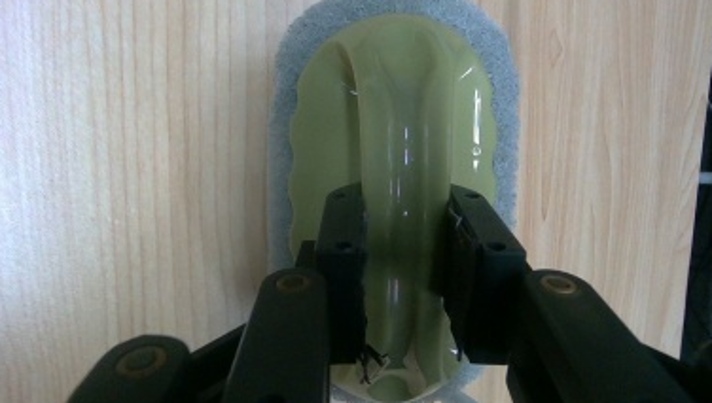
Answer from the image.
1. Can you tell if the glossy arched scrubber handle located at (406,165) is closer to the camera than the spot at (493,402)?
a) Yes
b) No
a
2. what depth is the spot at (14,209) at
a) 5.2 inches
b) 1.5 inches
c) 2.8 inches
a
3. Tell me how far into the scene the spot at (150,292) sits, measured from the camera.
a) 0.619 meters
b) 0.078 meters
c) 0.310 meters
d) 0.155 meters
d
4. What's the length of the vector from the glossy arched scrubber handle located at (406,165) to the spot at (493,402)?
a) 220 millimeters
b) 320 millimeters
a
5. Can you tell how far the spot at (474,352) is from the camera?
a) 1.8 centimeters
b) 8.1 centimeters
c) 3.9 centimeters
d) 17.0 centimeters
b
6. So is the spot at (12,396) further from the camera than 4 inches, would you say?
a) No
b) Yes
b
